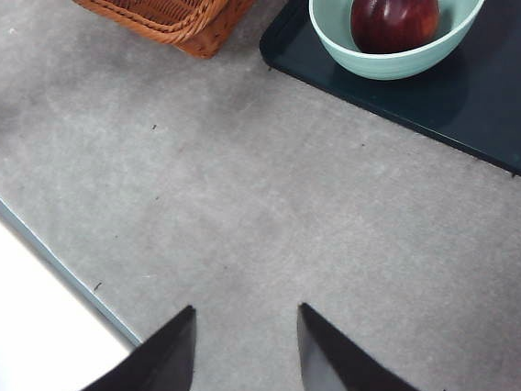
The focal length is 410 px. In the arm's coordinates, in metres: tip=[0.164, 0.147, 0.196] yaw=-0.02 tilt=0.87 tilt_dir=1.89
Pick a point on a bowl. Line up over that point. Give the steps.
Bowl: at (330, 14)
Where the gripper would land: (340, 371)
Error right in the image ≈ 0.024 m (as if seen from straight overhead; perspective puts the point's pixel left of the landing spot)
Error up in the image ≈ 0.261 m
Image right, in the arm's axes = (cos(yaw), sin(yaw)) = (cos(-0.02), sin(-0.02)) = (1.000, -0.020)
Image up, in the arm's axes = (-sin(yaw), cos(yaw)) = (0.020, 1.000)
Move = error right × image right + error up × image up = 0.024 × (1.000, -0.020) + 0.261 × (0.020, 1.000) = (0.029, 0.261) m
Goal = tip + move = (0.164, 0.147) + (0.029, 0.261) = (0.193, 0.408) m
Length of the move = √(0.029² + 0.261²) = 0.263 m
Lined up before moving (within 0.02 m)? 0.263 ≥ 0.02, so no
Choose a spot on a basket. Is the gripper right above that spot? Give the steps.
Basket: at (197, 27)
Where the gripper would land: (340, 371)
Error right in the image ≈ -0.082 m
Error up in the image ≈ 0.264 m
Image right, in the arm's axes = (cos(yaw), sin(yaw)) = (cos(-0.02), sin(-0.02)) = (1.000, -0.020)
Image up, in the arm's axes = (-sin(yaw), cos(yaw)) = (0.020, 1.000)
Move = error right × image right + error up × image up = -0.082 × (1.000, -0.020) + 0.264 × (0.020, 1.000) = (-0.077, 0.266) m
Goal = tip + move = (0.164, 0.147) + (-0.077, 0.266) = (0.087, 0.413) m
Length of the move = √((-0.077)² + 0.266²) = 0.277 m
Lined up (within 0.02 m)? 0.277 ≥ 0.02, so no
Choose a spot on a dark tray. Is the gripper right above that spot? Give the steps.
Dark tray: at (469, 103)
Where the gripper would land: (340, 371)
Error right in the image ≈ 0.110 m
Error up in the image ≈ 0.182 m
Image right, in the arm's axes = (cos(yaw), sin(yaw)) = (cos(-0.02), sin(-0.02)) = (1.000, -0.020)
Image up, in the arm's axes = (-sin(yaw), cos(yaw)) = (0.020, 1.000)
Move = error right × image right + error up × image up = 0.110 × (1.000, -0.020) + 0.182 × (0.020, 1.000) = (0.114, 0.180) m
Goal = tip + move = (0.164, 0.147) + (0.114, 0.180) = (0.278, 0.327) m
Length of the move = √(0.114² + 0.180²) = 0.213 m
Lined up (within 0.02 m)? 0.213 ≥ 0.02, so no
